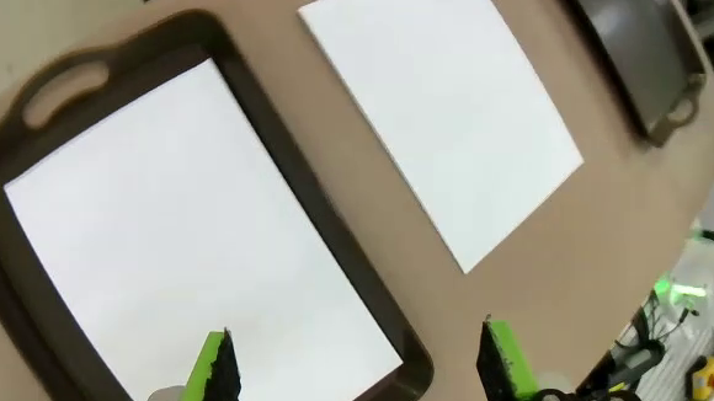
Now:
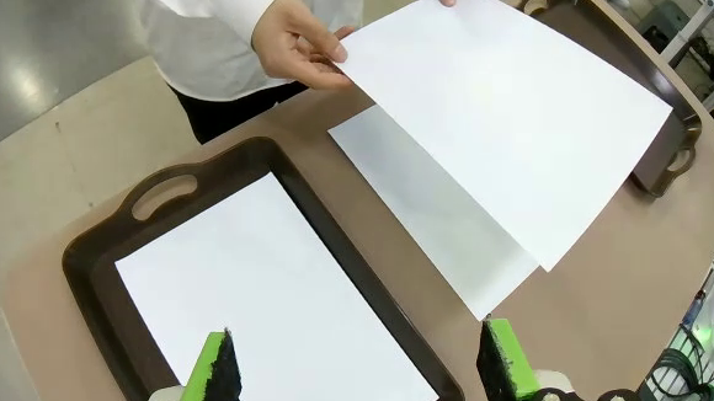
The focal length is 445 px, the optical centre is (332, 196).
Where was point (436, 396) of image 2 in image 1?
[399, 361]
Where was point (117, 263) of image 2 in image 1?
[7, 189]
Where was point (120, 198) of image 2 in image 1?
[9, 96]
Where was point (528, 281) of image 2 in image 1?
[515, 225]
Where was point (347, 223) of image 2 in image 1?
[307, 134]
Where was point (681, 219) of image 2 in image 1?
[671, 174]
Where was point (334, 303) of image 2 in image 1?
[284, 242]
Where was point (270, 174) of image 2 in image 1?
[208, 60]
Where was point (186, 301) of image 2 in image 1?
[93, 237]
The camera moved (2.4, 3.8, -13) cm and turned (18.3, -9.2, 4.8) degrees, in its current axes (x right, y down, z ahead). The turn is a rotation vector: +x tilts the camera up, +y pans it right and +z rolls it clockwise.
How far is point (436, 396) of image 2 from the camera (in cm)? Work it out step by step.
Same point in image 1: (399, 361)
Lens distortion: too large to triangulate
Depth ≈ 43.4 cm
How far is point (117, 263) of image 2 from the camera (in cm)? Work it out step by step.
Same point in image 1: (7, 189)
Lens distortion: too large to triangulate
Depth ≈ 46.0 cm
